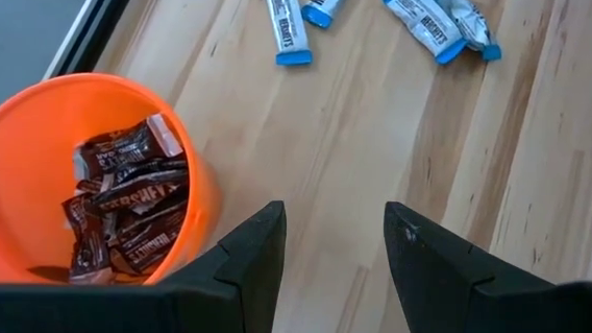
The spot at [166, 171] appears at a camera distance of 24.3 centimetres.
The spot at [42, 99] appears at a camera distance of 21.9 centimetres.
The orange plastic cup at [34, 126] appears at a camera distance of 22.8 centimetres.
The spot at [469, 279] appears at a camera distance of 6.0 centimetres.
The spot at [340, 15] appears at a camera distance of 33.1 centimetres.
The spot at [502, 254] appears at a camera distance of 28.1 centimetres.
